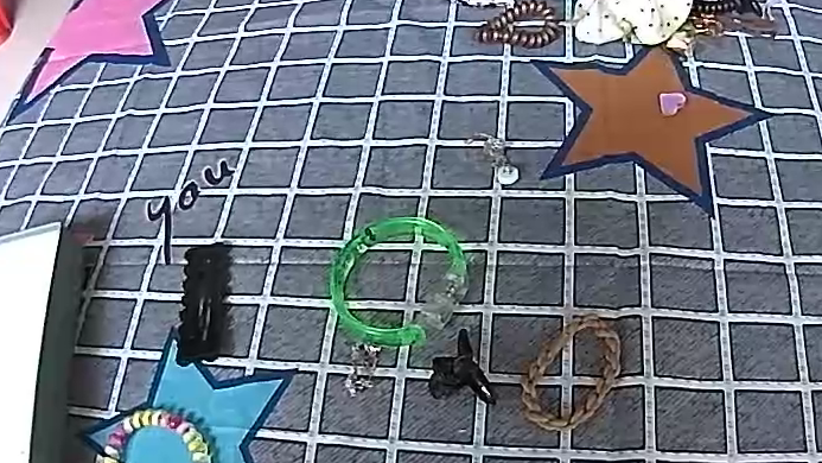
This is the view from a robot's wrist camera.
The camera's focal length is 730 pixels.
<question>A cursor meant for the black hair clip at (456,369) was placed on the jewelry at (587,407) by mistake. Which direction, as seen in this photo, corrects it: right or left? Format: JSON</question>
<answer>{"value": "left"}</answer>
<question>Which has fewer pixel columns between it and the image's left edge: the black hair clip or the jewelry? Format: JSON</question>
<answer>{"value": "the black hair clip"}</answer>
